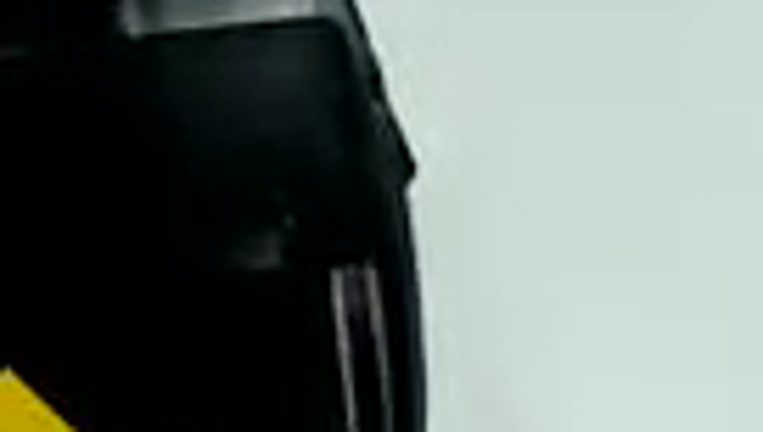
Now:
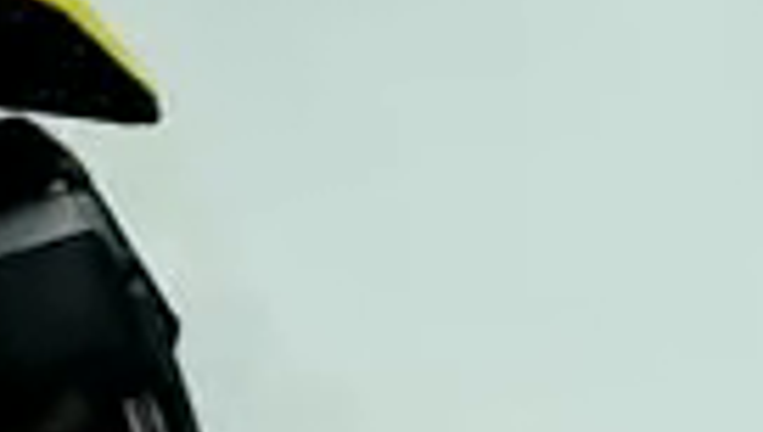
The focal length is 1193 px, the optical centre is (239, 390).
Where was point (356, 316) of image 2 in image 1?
[621, 206]
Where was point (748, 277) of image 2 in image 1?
out of view
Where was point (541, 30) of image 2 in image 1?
out of view
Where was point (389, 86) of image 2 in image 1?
out of view
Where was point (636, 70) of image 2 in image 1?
out of view
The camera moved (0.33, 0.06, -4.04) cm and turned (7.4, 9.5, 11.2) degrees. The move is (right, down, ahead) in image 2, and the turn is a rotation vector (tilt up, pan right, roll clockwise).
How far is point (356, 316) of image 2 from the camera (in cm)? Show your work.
Same point in image 1: (621, 206)
Lens distortion: too large to triangulate
Depth by eye ≈ 24.8 cm
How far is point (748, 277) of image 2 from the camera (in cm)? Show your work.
Same point in image 1: out of view, so can't triangulate
Depth by eye ≈ 25.2 cm
